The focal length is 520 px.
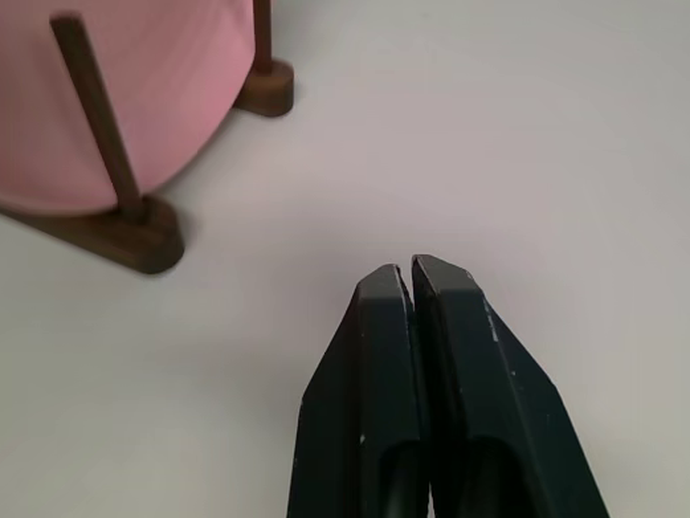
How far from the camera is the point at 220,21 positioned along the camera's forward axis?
0.776 ft

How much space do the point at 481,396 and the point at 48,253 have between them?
203 mm

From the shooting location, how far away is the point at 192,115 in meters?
0.230

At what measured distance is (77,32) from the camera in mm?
138

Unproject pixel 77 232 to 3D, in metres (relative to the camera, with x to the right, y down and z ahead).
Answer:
(-0.101, -0.010, 0.199)

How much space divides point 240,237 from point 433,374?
0.535 ft

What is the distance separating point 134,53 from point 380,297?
17.7cm

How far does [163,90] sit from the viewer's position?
219mm

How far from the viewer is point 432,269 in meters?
0.085

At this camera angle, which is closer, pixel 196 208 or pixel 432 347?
pixel 432 347

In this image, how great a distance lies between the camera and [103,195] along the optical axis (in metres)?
0.186

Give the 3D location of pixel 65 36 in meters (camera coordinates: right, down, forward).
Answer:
(-0.074, -0.059, 0.137)

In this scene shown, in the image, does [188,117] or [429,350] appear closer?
[429,350]

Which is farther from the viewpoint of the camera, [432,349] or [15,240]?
[15,240]

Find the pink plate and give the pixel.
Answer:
(105, 60)

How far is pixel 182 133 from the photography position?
22.5 centimetres

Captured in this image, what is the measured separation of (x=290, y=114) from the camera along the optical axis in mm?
272

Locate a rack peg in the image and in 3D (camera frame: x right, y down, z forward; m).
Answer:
(96, 113), at (-0.074, -0.043, 0.155)

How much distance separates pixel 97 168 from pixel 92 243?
3.1 cm
